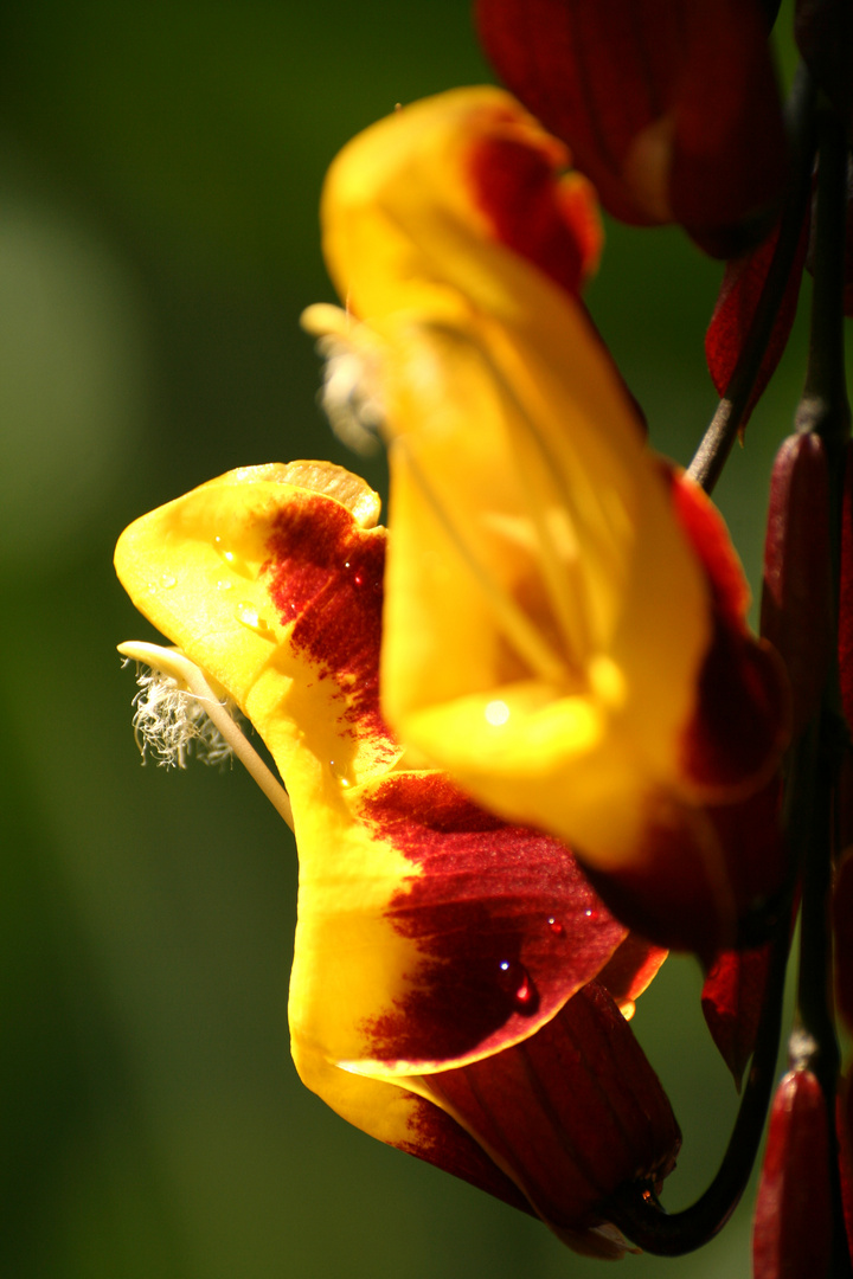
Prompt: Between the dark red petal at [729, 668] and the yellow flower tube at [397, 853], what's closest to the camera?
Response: Going with the dark red petal.

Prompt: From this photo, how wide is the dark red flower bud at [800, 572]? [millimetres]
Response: About 3 mm, judging by the image.

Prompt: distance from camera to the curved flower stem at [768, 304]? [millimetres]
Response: Around 103 mm.

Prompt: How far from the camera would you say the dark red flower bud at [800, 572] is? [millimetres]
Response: Approximately 92 mm.

